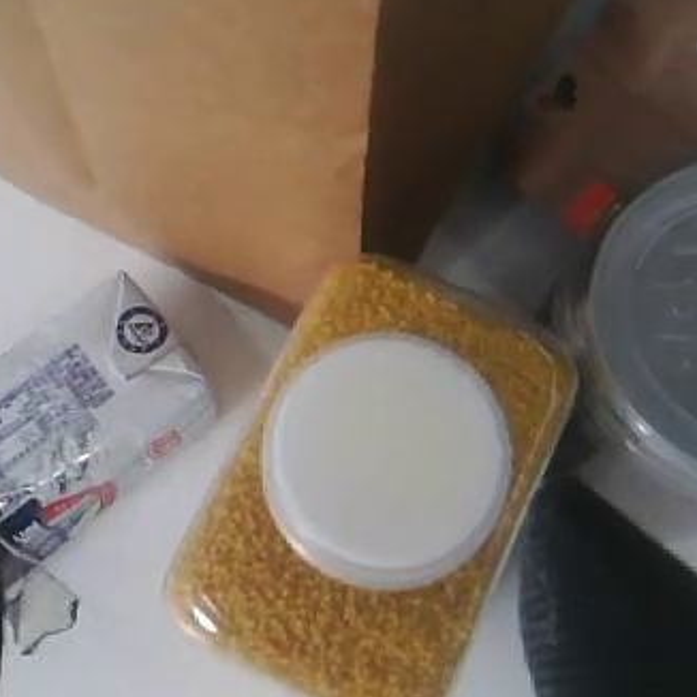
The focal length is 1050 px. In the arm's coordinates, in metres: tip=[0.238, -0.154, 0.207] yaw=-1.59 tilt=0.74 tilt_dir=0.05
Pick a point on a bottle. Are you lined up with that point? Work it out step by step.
Bottle: pixel (375, 492)
Spot straight below the gripper: (283, 605)
Error right in the image ~ 0.016 m
Error up in the image ~ 0.014 m
Image right, in the arm's axes = (cos(yaw), sin(yaw)) = (cos(-1.59), sin(-1.59)) = (-0.019, -1.000)
Image up, in the arm's axes = (-sin(yaw), cos(yaw)) = (1.000, -0.019)
Move = error right * image right + error up * image up = 0.016 * (-0.019, -1.000) + 0.014 * (1.000, -0.019) = (0.014, -0.016) m
New position = tip + move = (0.238, -0.154) + (0.014, -0.016) = (0.252, -0.170) m
Length of the move = sqrt(0.014**2 + (-0.016)**2) = 0.021 m
Lined up (within 0.02 m)? 0.021 >= 0.02, so no
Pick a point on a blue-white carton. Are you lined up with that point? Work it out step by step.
Blue-white carton: pixel (28, 428)
Spot straight below the gripper: (283, 605)
Error right in the image ~ -0.071 m
Error up in the image ~ 0.052 m
Image right, in the arm's axes = (cos(yaw), sin(yaw)) = (cos(-1.59), sin(-1.59)) = (-0.019, -1.000)
Image up, in the arm's axes = (-sin(yaw), cos(yaw)) = (1.000, -0.019)
Move = error right * image right + error up * image up = -0.071 * (-0.019, -1.000) + 0.052 * (1.000, -0.019) = (0.053, 0.070) m
New position = tip + move = (0.238, -0.154) + (0.053, 0.070) = (0.291, -0.084) m
Length of the move = sqrt(0.053**2 + 0.070**2) = 0.088 m
Lined up (within 0.02 m)? 0.088 >= 0.02, so no
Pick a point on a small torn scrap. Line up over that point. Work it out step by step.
Small torn scrap: pixel (41, 601)
Spot straight below the gripper: (283, 605)
Error right in the image ~ -0.076 m
Error up in the image ~ 0.012 m
Image right, in the arm's axes = (cos(yaw), sin(yaw)) = (cos(-1.59), sin(-1.59)) = (-0.019, -1.000)
Image up, in the arm's axes = (-sin(yaw), cos(yaw)) = (1.000, -0.019)
Move = error right * image right + error up * image up = -0.076 * (-0.019, -1.000) + 0.012 * (1.000, -0.019) = (0.013, 0.076) m
New position = tip + move = (0.238, -0.154) + (0.013, 0.076) = (0.251, -0.078) m
Length of the move = sqrt(0.013**2 + 0.076**2) = 0.077 m
Lined up already (within 0.02 m)? 0.077 >= 0.02, so no
